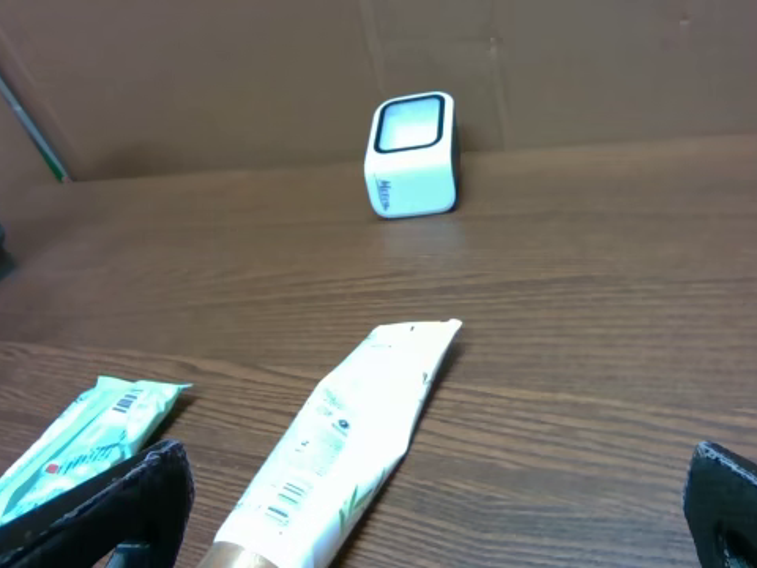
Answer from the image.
If air were blown at the teal packet at x=95, y=436 from the outside inward toward the photo's middle, which way would the teal packet at x=95, y=436 be pushed, right or left? Answer: right
Seen from the reverse side of a transparent slide of this photo, which side of the teal packet at x=95, y=436 is the tube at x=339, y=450 on: right or left? Answer: left
